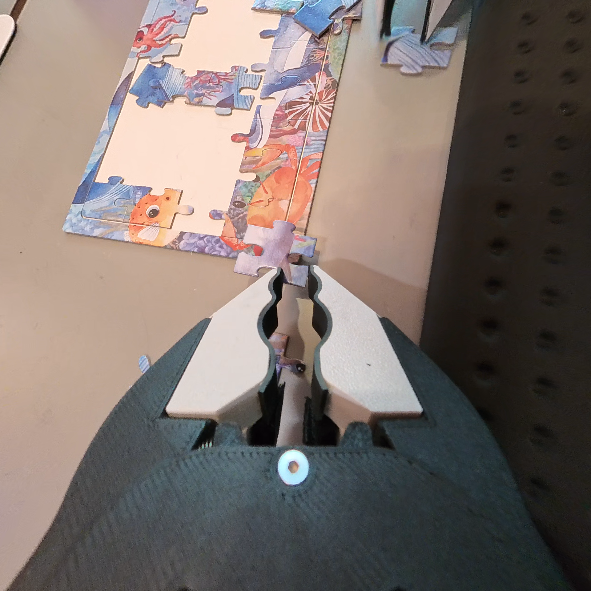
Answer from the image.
Pixel x=347, y=560 appears at a camera distance of 38 mm.
The 3D distance between the puzzle board at x=96, y=228 and pixel x=340, y=35 comes to 258 mm.
The z-distance from the camera to the puzzle board at x=96, y=228 is 212 mm.
Pixel x=72, y=189 sits 228 mm from the camera.
